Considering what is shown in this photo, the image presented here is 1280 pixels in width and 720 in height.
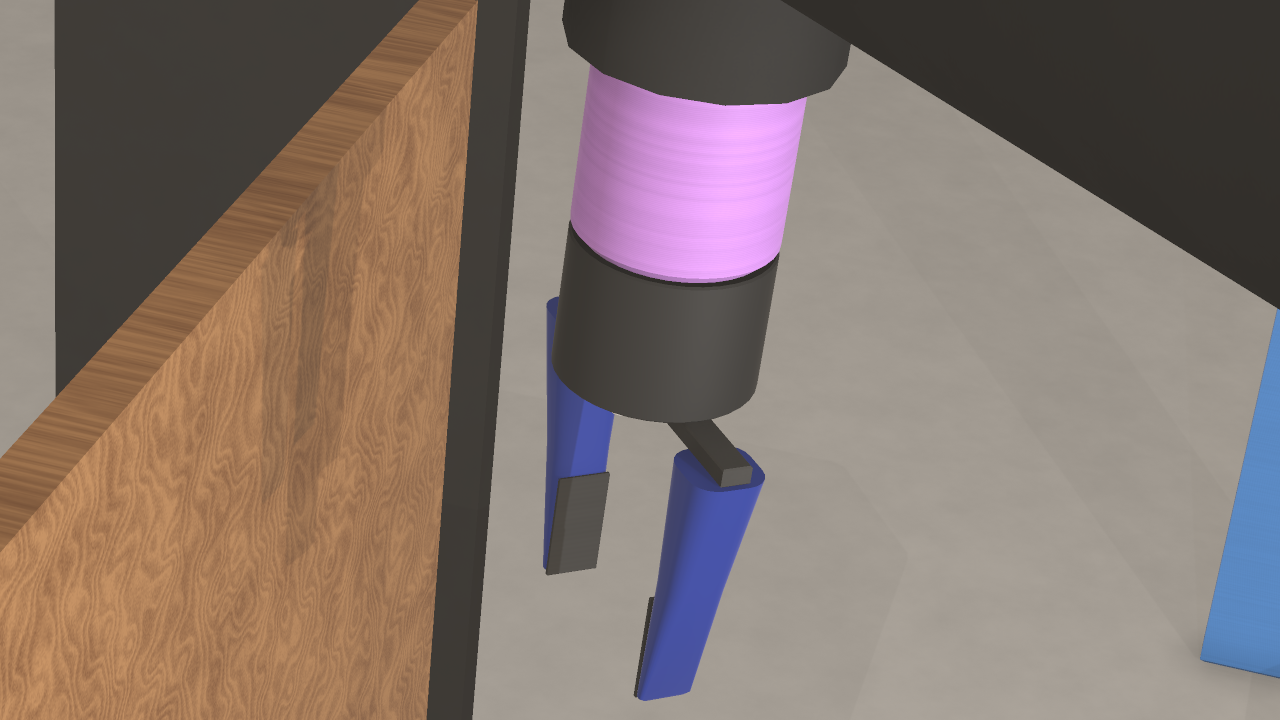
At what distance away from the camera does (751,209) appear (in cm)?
82.6

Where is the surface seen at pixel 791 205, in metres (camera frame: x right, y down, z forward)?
(0.170, -0.174, 3.412)

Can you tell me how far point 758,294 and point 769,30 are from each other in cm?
9.0

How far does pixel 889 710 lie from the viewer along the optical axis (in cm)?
258.0

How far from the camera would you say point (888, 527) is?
2836 millimetres

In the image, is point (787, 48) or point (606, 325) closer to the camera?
point (787, 48)

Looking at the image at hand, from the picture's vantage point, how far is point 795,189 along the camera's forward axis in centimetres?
344.8

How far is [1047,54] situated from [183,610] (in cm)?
53.2

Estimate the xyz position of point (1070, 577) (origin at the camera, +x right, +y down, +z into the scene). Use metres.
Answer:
(0.396, 0.200, 2.790)

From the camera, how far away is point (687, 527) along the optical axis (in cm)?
84.8

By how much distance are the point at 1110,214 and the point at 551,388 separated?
2.614 meters

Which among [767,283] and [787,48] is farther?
[767,283]

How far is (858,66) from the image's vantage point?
3770mm

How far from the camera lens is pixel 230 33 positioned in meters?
2.135

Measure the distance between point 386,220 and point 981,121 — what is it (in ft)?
1.827

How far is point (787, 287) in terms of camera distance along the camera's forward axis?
323.8 cm

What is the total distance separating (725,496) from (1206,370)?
2.391 meters

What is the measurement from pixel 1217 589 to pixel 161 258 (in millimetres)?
989

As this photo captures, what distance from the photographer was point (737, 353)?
33.53 inches

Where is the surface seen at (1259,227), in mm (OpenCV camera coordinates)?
(82, -17, 400)
